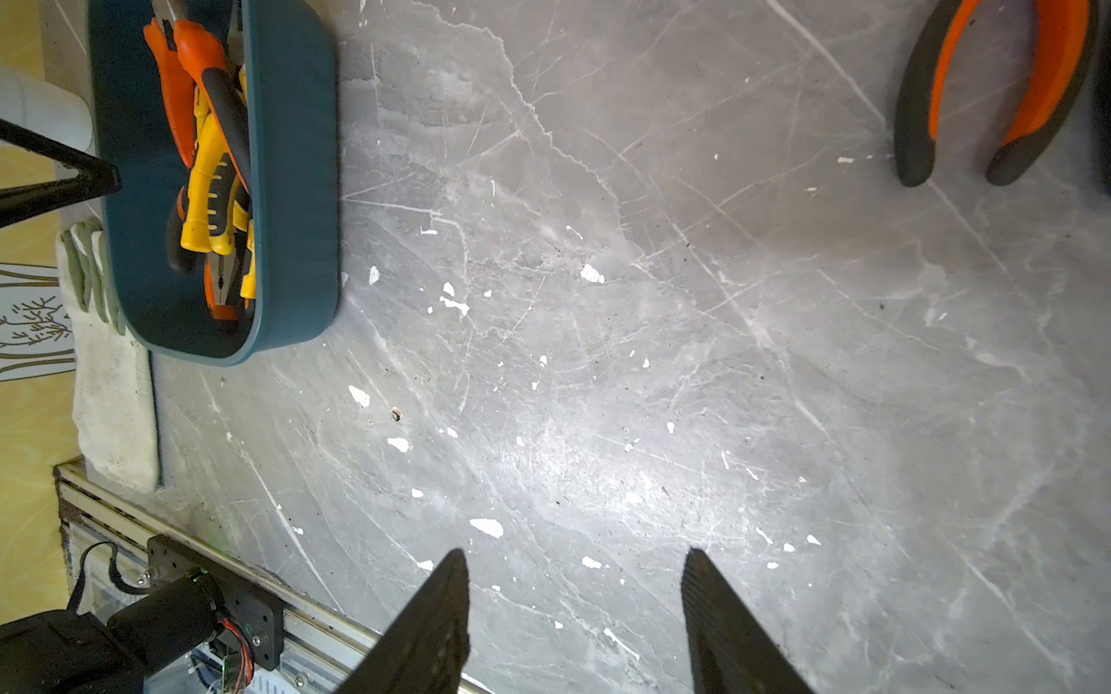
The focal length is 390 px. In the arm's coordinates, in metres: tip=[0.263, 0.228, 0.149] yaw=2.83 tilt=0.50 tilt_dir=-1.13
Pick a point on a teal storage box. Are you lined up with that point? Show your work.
Teal storage box: pixel (287, 41)
Going straight down, the gripper lands at: (656, 416)
Gap right in the image ~ -0.217 m
Gap up in the image ~ 0.207 m
Image right, in the arm's axes = (cos(yaw), sin(yaw)) = (cos(2.83), sin(2.83)) = (-0.952, 0.307)
Image up, in the arm's axes = (-sin(yaw), cos(yaw)) = (-0.307, -0.952)
Move = gap right * image right + gap up * image up = -0.217 * (-0.952, 0.307) + 0.207 * (-0.307, -0.952) = (0.143, -0.264) m
Target = tip + move = (0.263, 0.228) + (0.143, -0.264) = (0.406, -0.036) m
Distance to move = sqrt(0.143**2 + (-0.264)**2) = 0.300 m
Lined up (within 0.02 m)? 0.300 >= 0.02, so no
